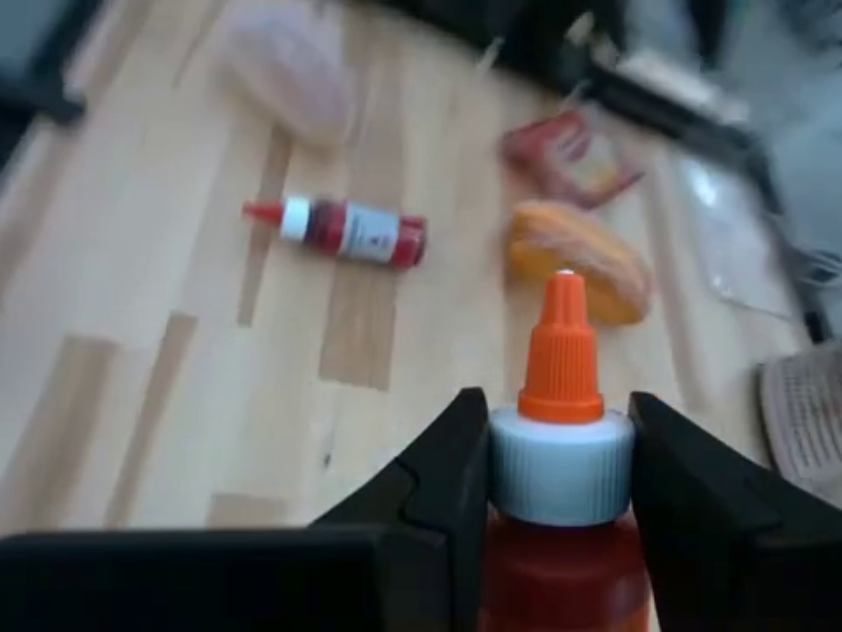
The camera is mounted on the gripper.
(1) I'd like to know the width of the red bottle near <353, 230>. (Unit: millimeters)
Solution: Around 36 millimeters.
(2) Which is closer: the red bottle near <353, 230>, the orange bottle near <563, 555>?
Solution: The orange bottle.
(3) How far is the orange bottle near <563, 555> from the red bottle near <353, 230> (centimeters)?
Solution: Around 32.6 centimeters.
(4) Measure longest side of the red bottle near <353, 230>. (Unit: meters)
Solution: Around 0.118 meters.
